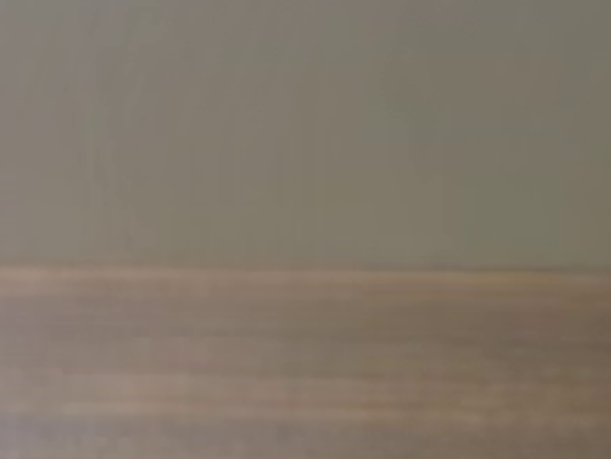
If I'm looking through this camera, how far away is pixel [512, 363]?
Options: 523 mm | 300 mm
523 mm
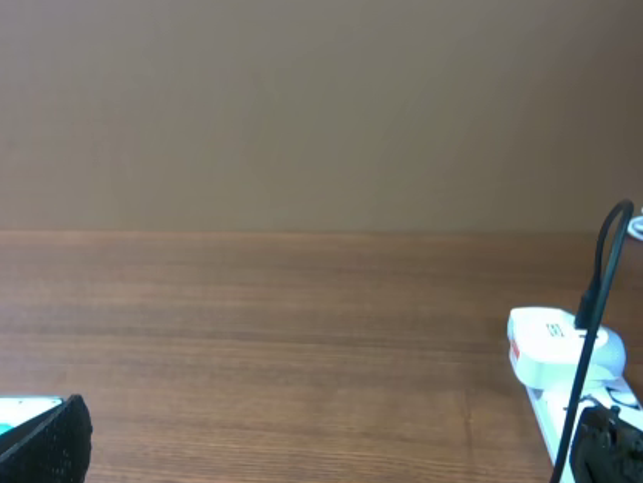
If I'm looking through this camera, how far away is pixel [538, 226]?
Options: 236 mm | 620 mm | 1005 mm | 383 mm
620 mm
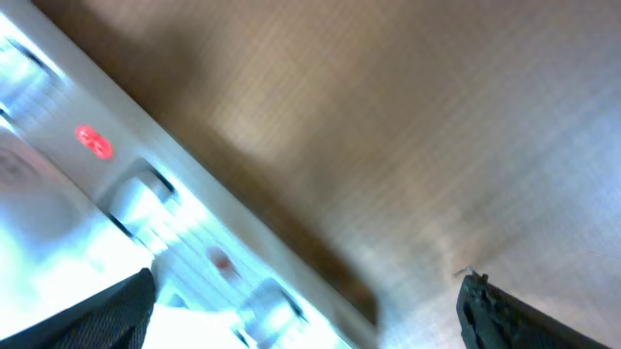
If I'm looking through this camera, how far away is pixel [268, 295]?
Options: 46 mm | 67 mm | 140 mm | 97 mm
97 mm
